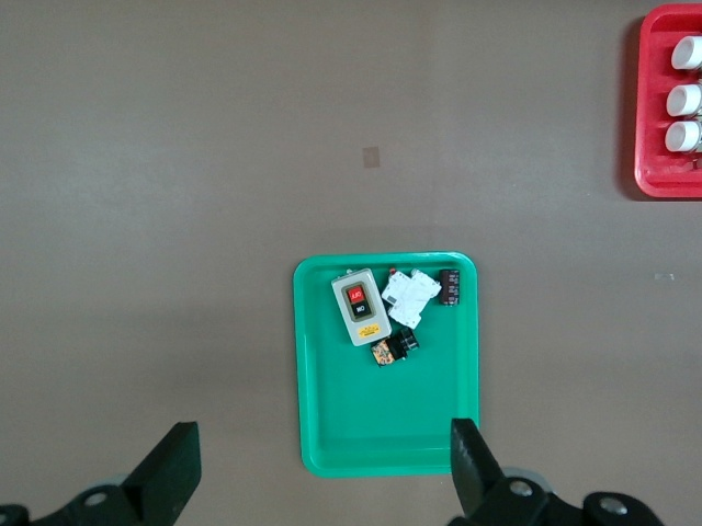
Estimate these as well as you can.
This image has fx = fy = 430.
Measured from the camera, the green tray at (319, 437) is 25.5 inches away.
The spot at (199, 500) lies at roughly 26.1 inches from the camera.
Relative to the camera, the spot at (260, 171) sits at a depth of 24.5 inches.
